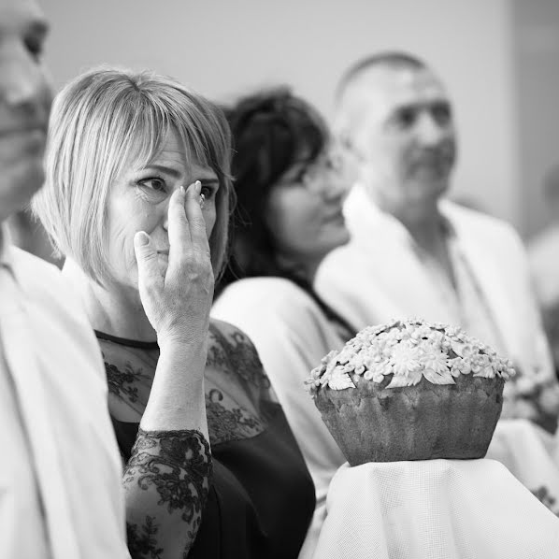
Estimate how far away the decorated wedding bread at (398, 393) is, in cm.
198.1
